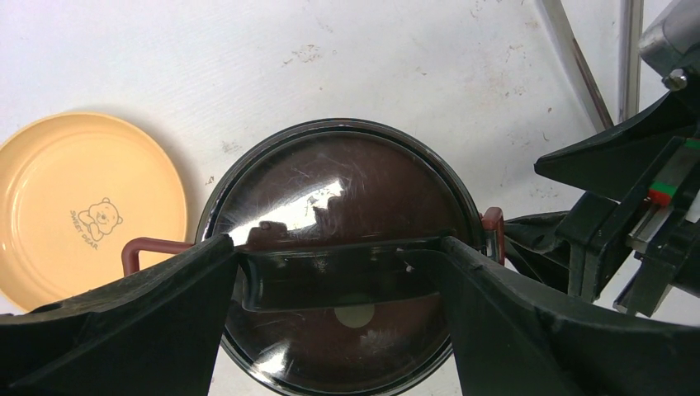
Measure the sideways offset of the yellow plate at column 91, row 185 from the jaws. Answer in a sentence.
The side offset from the fingertips to the yellow plate at column 91, row 185 works out to 251 millimeters to the left.

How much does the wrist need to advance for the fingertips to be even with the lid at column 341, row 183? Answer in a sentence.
The approach depth from the fingertips to the lid at column 341, row 183 is about 37 millimeters.

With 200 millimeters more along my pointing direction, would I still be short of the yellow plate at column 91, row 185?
No.

